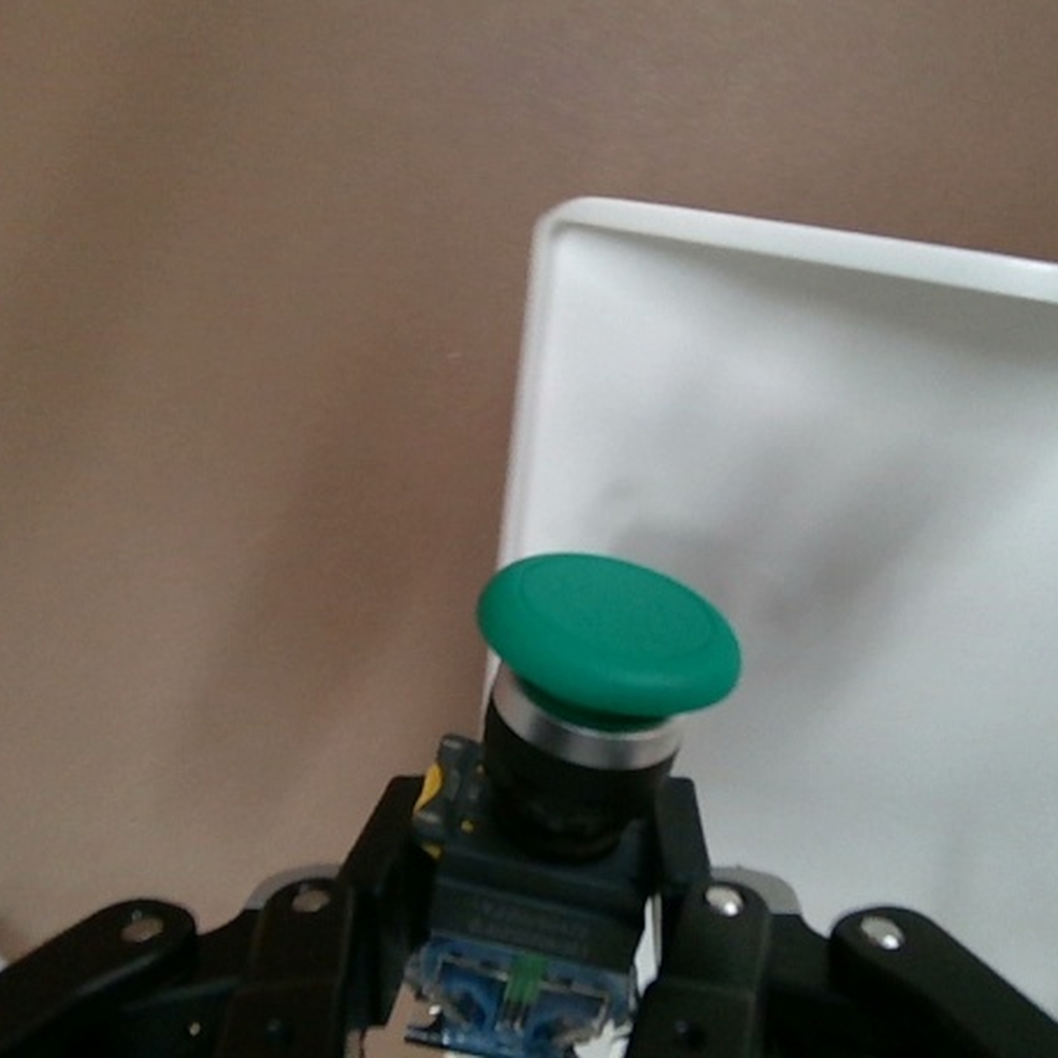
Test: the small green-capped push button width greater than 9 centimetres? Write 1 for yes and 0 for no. 0
